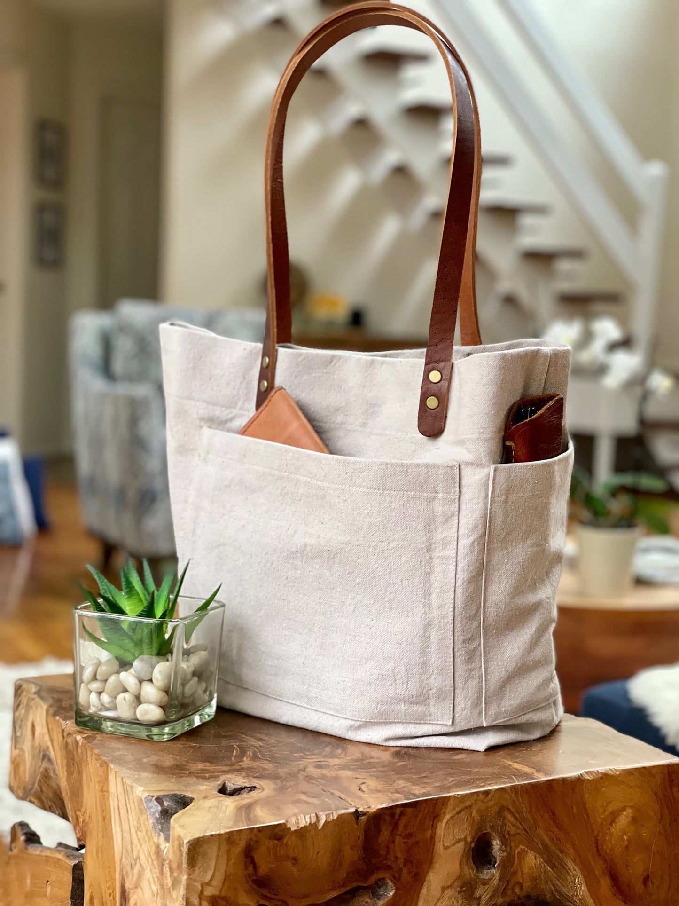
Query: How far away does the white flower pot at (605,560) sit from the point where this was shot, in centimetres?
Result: approx. 268.9 centimetres
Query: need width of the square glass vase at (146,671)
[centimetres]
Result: approx. 10.7 centimetres
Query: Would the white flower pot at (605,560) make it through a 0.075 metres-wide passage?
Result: nope
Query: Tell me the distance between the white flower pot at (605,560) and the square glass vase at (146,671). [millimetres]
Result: approx. 1465 millimetres
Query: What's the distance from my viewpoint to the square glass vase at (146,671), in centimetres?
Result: approx. 135.9 centimetres
